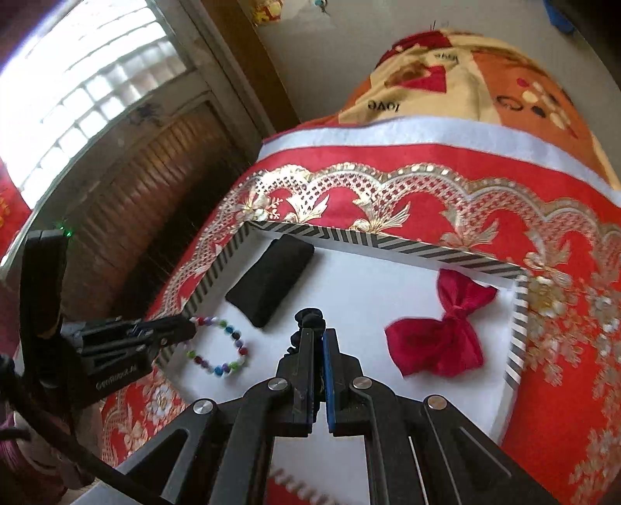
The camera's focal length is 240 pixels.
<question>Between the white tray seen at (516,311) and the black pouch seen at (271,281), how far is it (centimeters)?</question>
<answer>23.6</answer>
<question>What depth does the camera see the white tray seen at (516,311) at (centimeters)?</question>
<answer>14.3</answer>
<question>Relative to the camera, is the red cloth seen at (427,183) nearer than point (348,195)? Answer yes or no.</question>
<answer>Yes</answer>
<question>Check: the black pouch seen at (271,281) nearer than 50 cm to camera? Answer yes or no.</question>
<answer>Yes</answer>
